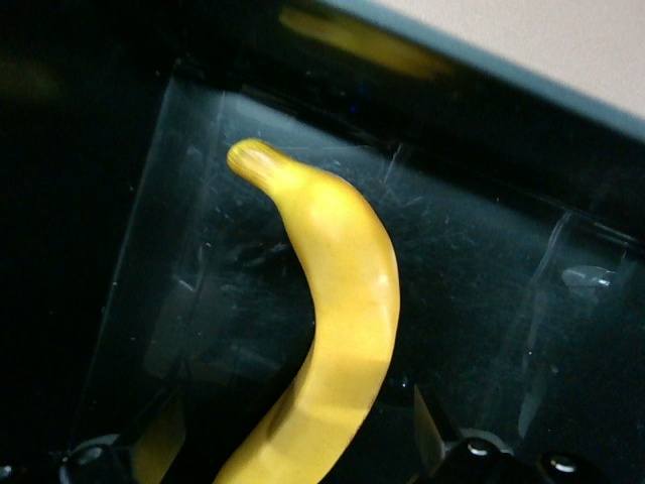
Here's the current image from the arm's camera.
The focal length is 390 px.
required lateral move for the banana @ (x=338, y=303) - right
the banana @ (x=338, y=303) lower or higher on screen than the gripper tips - higher
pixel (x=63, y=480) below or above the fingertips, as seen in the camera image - below
